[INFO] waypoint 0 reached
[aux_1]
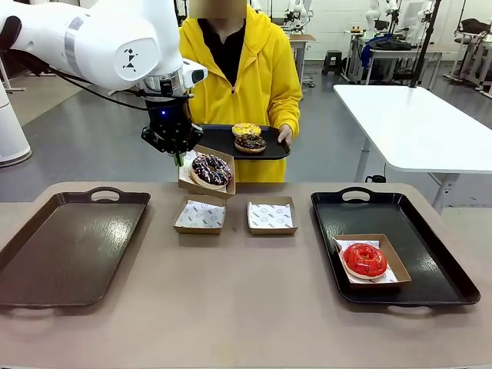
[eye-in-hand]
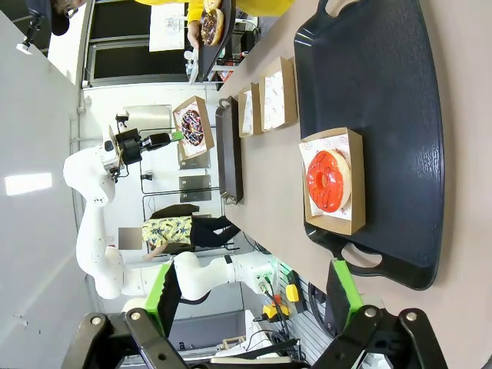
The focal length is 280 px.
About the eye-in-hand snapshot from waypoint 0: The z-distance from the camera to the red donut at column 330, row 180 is 0.39 m.
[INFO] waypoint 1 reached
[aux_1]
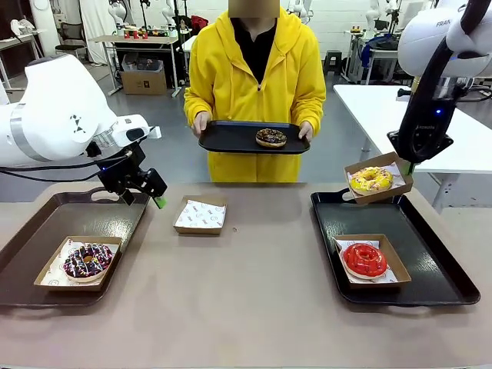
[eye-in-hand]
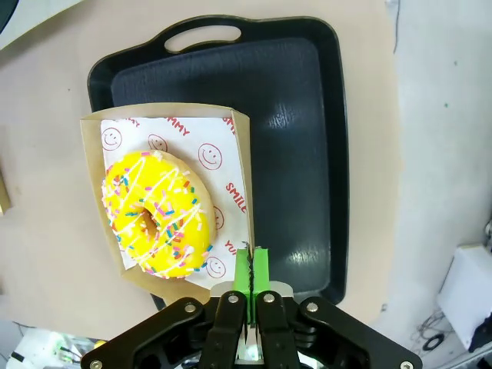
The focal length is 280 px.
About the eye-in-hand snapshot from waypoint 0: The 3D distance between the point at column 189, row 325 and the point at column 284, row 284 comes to 4.46 m.
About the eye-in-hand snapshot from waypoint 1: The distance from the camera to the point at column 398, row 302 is 1.52 m.
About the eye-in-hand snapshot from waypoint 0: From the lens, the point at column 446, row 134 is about 0.23 m away.
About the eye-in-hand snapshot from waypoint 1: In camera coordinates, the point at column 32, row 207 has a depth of 0.37 m.
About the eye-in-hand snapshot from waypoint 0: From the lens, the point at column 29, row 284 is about 1.96 m away.
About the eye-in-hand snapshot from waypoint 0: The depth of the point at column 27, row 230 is 2.11 m.
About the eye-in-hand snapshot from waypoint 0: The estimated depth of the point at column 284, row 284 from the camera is 0.99 m.
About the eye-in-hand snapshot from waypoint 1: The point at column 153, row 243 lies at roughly 0.17 m from the camera.
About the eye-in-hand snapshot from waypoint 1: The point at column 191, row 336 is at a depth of 0.09 m.
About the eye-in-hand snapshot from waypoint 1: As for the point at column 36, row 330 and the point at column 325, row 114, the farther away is the point at column 36, row 330.
